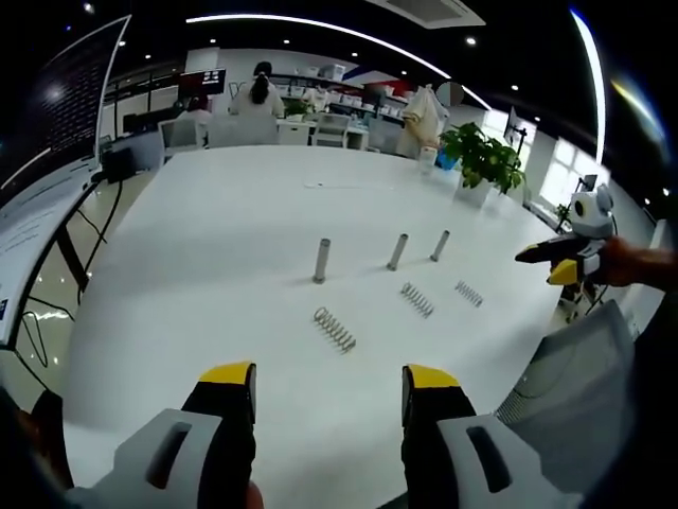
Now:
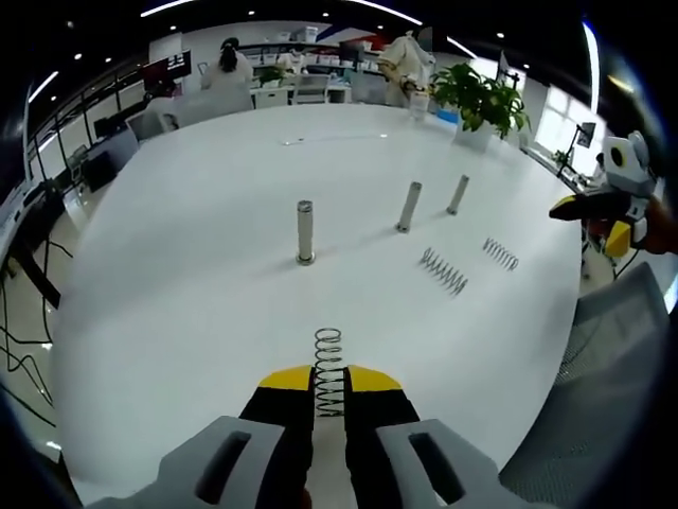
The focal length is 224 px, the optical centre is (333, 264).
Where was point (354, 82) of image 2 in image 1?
[372, 126]
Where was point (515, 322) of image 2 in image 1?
[474, 344]
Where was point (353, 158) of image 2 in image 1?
[361, 207]
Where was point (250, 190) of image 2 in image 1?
[278, 222]
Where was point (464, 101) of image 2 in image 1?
[467, 159]
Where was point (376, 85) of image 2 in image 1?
[392, 132]
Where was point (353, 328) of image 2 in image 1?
[347, 328]
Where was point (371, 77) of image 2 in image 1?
[388, 124]
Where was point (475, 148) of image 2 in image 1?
[472, 204]
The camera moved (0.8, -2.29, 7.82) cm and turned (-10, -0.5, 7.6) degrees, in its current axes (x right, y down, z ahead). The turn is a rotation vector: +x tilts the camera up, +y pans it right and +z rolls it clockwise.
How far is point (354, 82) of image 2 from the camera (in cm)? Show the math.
Match in image 1: (372, 126)
Lens distortion: too large to triangulate
Estimated depth ≈ 182.2 cm
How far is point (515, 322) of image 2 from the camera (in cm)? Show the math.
Match in image 1: (474, 344)
Lens distortion: too large to triangulate
Estimated depth ≈ 16.6 cm
